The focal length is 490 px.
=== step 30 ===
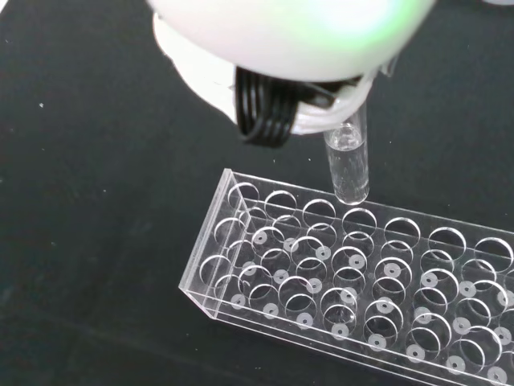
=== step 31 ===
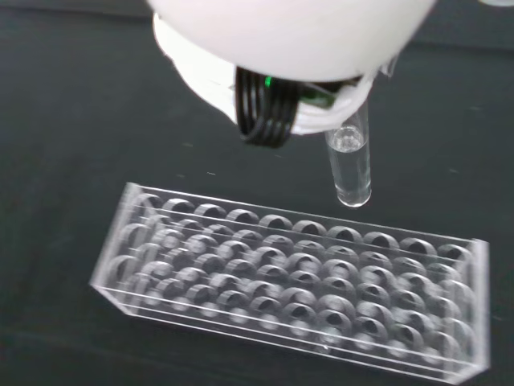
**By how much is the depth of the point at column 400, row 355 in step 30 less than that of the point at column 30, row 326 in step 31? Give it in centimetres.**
8.2

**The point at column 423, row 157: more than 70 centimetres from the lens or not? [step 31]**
no

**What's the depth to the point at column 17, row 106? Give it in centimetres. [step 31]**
49.4

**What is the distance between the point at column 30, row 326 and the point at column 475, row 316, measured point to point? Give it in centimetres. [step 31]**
34.1

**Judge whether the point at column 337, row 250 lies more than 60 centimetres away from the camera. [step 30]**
no

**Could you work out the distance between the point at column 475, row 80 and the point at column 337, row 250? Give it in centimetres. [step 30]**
18.2

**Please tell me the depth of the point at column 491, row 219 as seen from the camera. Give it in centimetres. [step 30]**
34.0

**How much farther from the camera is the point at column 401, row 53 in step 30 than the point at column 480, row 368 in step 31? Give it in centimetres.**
6.4

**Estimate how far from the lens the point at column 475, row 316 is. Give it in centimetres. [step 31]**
36.8

